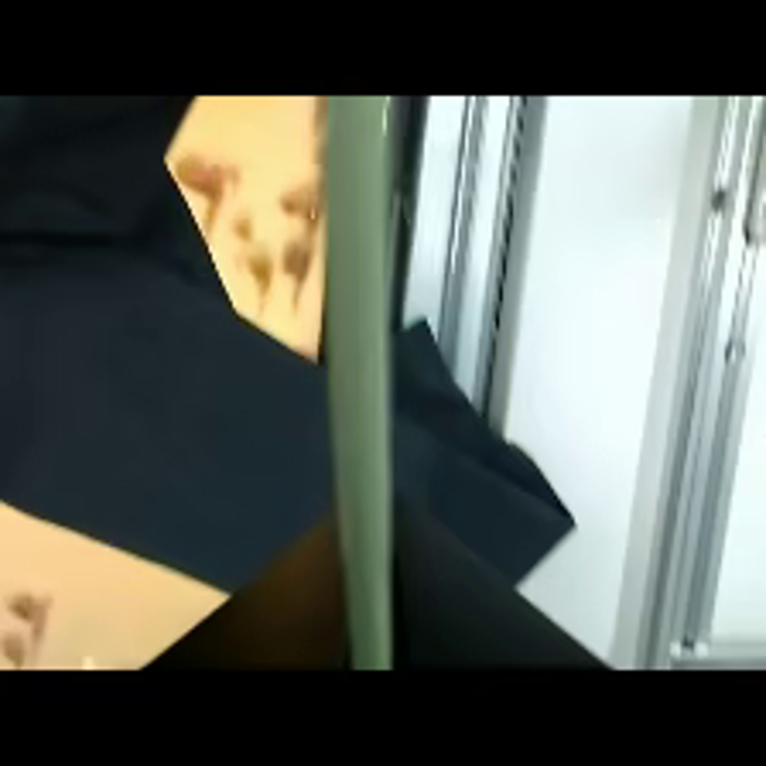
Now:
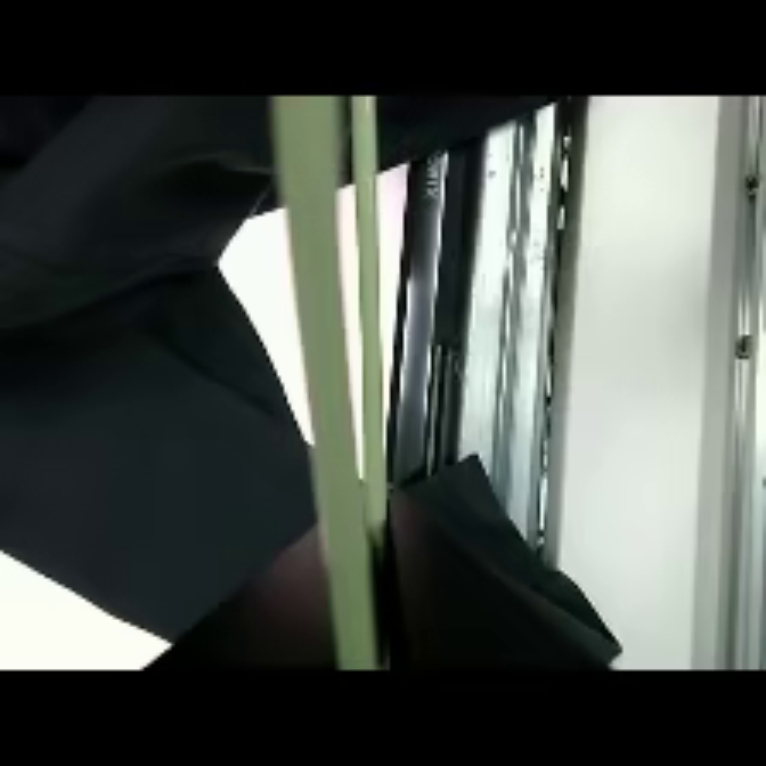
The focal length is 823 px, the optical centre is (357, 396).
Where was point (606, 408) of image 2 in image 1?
[567, 262]
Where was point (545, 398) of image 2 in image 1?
[502, 249]
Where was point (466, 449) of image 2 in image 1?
[413, 311]
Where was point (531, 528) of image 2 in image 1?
[478, 389]
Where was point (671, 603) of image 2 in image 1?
[618, 470]
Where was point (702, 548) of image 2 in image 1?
[654, 414]
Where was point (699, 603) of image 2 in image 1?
[646, 470]
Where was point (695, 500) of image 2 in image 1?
[652, 364]
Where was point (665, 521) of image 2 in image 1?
[619, 386]
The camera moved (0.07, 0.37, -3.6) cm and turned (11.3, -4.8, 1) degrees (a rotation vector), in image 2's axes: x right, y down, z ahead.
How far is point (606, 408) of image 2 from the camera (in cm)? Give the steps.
Match in image 1: (567, 262)
Lens distortion: small
Without the rotation = (567, 262) rotated by (-11.3, 4.8, -1) degrees = (638, 420)
Shift in x = 638 - 606 = 32 px
Pixels from centre = 638 - 357 = 281 px
Depth = (focal length * move right - pixels from centre * move ahead) / shift = (823 * 0.07 - 281 * (-3.6)) / 32 = (57.61 - (-1011.6)) / 32 = 1069.21 / 32 = 33.4 cm
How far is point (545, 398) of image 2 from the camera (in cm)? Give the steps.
Match in image 1: (502, 249)
Lens distortion: small
Without the rotation = (502, 249) rotated by (-11.3, 4.8, -1) degrees = (570, 409)
Shift in x = 570 - 545 = 25 px
Pixels from centre = 570 - 357 = 213 px
Depth = (focal length * move right - pixels from centre * move ahead) / shift = (823 * 0.07 - 213 * (-3.6)) / 25 = (57.61 - (-766.8)) / 25 = 824.41 / 25 = 33.0 cm
